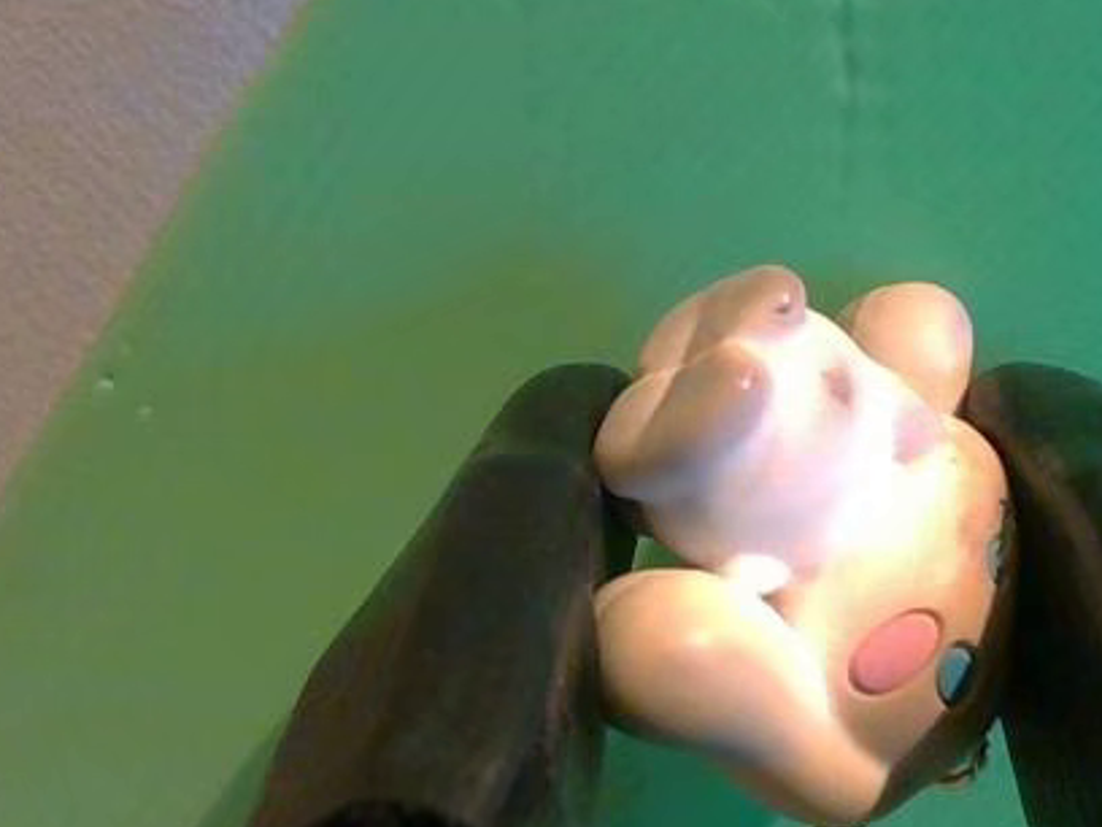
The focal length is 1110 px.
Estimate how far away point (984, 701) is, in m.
0.081
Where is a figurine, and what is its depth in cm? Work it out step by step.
Pixel: (790, 447)
Endpoints: (800, 282), (800, 817)
Apparent size = 817 − 282 = 535 px
Real size ≈ 3.9 cm
Distance from the camera = focal length × real size ÷ apparent size = 1110 × 3.9 ÷ 535 = 8.1 cm
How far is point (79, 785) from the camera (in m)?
0.150
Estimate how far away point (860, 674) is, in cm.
7.6
